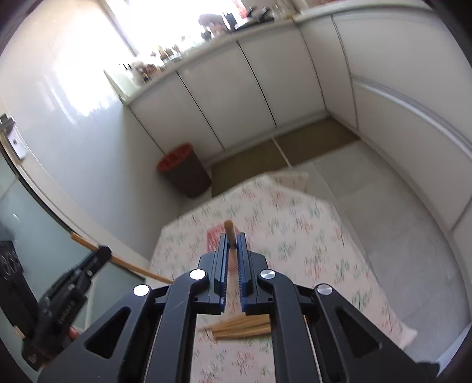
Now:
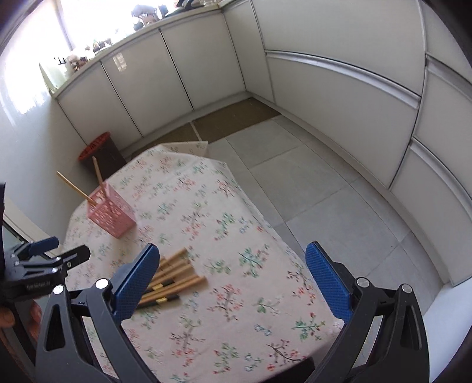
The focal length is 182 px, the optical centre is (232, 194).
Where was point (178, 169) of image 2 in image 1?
[292, 208]
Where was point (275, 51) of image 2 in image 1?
[363, 80]
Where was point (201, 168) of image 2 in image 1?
[316, 212]
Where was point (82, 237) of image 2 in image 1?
[179, 260]
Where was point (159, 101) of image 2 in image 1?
[242, 116]
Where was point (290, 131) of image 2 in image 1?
[372, 161]
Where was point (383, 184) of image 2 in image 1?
[446, 225]
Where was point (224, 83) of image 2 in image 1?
[305, 101]
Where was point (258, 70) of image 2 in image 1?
[342, 93]
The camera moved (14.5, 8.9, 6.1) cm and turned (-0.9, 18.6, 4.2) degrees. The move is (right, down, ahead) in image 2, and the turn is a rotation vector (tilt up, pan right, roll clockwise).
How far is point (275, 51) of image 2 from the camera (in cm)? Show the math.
Same point in image 1: (363, 80)
Lens distortion: too large to triangulate
Depth by eye ≈ 60.6 cm
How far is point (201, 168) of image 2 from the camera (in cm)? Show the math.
Same point in image 1: (316, 212)
Lens distortion: too large to triangulate
Depth by eye ≈ 42.6 cm
